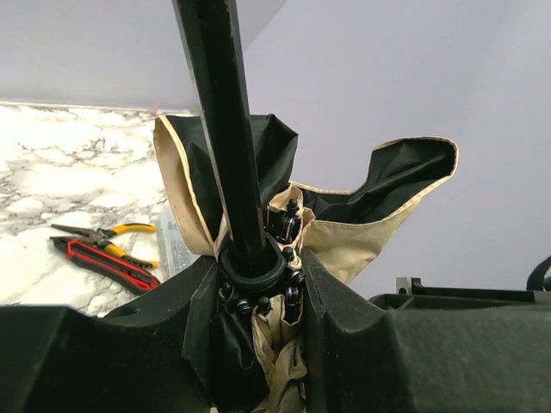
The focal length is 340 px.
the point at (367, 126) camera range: 73.8 cm.
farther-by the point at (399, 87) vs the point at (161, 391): 62.4 cm.
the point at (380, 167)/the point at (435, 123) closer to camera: The point at (380, 167).
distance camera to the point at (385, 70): 69.4 cm.
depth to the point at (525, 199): 61.1 cm.
